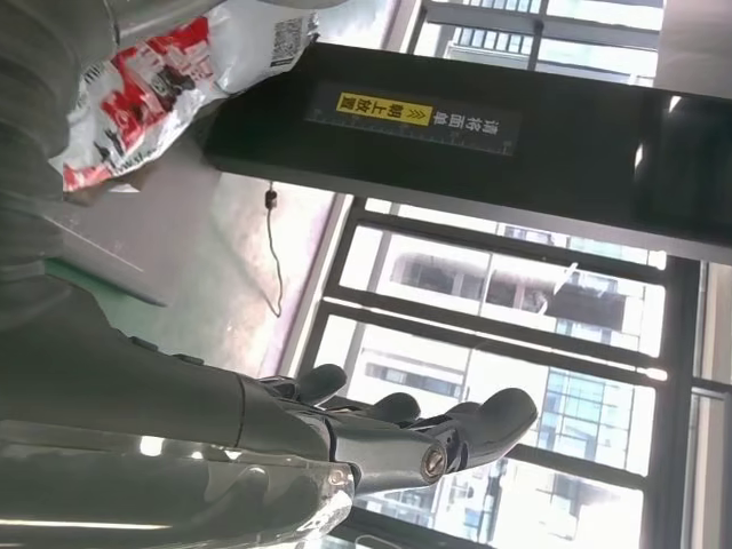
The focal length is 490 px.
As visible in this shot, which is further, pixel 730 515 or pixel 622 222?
pixel 730 515

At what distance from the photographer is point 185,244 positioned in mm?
490

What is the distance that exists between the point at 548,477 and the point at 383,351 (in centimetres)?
116.0

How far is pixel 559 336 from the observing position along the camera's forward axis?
286.6 centimetres

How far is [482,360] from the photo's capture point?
2.918m

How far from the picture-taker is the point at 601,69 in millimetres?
3080

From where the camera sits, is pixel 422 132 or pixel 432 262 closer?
pixel 422 132

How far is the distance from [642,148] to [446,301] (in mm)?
2739

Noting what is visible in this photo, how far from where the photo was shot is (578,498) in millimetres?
2383

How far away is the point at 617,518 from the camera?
7.551ft

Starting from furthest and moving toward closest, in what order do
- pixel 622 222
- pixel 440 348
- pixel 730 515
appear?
pixel 440 348 → pixel 730 515 → pixel 622 222

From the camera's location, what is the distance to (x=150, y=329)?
1.690 ft

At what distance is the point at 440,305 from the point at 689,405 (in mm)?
1452

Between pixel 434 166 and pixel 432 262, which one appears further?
pixel 432 262

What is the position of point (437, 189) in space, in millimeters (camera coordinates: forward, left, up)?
(433, -64, 75)

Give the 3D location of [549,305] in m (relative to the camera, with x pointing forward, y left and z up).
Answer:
(2.967, -1.136, -0.194)

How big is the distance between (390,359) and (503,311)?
0.764m

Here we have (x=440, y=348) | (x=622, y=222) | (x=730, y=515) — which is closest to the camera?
(x=622, y=222)

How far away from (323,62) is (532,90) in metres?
0.205

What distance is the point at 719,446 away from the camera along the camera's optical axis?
2.229 m

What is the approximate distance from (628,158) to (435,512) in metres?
2.514

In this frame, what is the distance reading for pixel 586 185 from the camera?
411 millimetres

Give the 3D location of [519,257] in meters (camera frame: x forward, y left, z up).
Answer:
(3.124, -0.997, 0.107)
